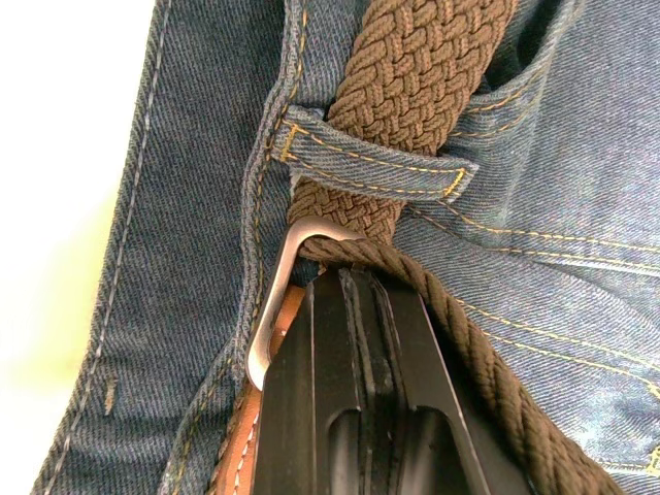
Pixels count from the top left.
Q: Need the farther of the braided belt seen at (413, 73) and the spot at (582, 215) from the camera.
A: spot at (582, 215)
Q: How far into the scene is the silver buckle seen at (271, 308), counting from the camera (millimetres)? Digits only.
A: 90
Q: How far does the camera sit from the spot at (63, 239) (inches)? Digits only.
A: 3.7
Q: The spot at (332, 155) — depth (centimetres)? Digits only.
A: 8.6
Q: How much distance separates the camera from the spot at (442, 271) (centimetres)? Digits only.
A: 10.8
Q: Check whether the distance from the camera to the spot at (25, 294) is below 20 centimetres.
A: yep
